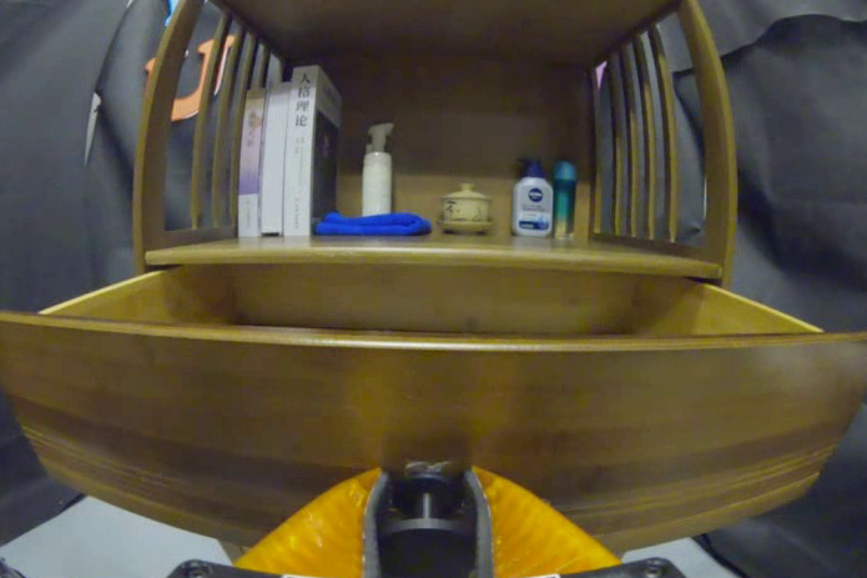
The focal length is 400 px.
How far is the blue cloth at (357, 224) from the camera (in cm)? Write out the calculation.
Physical size: about 14.9 cm
Edge pixels: (316, 224), (432, 224)
Size in the image = 432 - 316 = 116 px
Depth = focal length * physical size / size in the image = 400 * 14.9 / 116 = 51.4 cm
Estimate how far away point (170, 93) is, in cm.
27.5
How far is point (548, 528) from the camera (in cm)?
9.6
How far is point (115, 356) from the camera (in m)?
0.129
